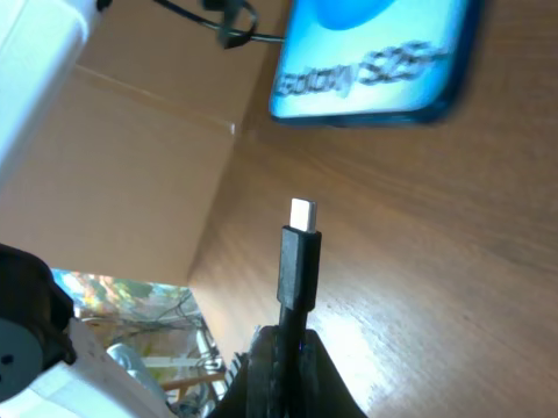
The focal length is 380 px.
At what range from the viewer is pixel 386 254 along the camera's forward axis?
411 mm

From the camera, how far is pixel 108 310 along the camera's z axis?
2474 mm

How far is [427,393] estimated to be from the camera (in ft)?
1.09

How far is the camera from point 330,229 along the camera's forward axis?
50.1cm

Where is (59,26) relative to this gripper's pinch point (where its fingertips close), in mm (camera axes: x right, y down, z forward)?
(-115, -128, 100)

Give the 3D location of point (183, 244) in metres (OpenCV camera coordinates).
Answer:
(-0.221, 0.082, 0.887)

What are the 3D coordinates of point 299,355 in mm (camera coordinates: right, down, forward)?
(4, 31, 80)

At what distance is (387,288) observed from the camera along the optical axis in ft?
1.31

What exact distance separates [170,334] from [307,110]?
2.51 meters

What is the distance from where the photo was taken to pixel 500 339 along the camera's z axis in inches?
11.45

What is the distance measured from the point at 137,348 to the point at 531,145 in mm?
2449

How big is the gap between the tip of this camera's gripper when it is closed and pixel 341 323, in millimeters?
372

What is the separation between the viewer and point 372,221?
43.9cm

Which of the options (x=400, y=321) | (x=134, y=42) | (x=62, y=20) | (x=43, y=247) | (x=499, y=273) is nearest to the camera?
(x=62, y=20)

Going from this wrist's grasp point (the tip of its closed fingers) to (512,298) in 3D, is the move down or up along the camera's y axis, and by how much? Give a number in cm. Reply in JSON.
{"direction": "down", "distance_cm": 3.7}

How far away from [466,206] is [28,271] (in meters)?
0.36

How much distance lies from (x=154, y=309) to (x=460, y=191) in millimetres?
2388

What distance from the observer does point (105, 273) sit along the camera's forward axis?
2.748ft

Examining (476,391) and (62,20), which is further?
(476,391)

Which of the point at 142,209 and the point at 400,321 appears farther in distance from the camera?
the point at 142,209

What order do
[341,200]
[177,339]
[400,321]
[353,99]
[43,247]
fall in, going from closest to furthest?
[353,99] → [400,321] → [341,200] → [43,247] → [177,339]

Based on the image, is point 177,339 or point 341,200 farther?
point 177,339

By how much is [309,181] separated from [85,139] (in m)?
0.46

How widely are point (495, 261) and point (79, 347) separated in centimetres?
33.6

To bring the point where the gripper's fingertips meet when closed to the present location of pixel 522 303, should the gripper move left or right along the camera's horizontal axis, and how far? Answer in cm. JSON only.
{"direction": "right", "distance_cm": 18.6}

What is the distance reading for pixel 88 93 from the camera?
71.6cm

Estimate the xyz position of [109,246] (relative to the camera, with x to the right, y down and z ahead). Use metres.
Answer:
(-0.361, 0.081, 0.823)
